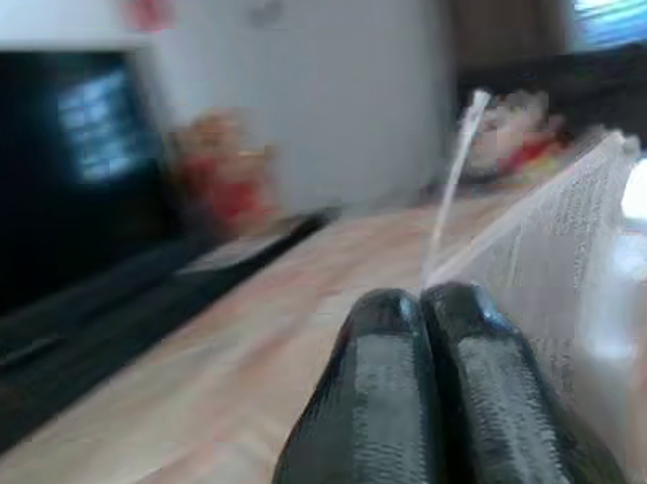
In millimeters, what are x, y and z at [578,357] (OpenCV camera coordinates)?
(38, 17, 94)

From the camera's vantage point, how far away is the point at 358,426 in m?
0.06

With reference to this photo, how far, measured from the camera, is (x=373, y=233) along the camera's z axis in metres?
0.92

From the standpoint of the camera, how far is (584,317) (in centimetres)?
9.8

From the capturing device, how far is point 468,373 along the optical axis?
0.07m

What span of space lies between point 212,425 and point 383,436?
474 millimetres

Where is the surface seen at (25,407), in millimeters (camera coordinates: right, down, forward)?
(-370, 207, 836)

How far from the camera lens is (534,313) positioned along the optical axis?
0.10m

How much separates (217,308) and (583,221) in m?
0.79

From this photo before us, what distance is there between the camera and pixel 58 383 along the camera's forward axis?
865 mm

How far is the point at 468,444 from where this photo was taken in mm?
61

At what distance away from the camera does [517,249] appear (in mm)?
114

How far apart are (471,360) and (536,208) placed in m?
0.06
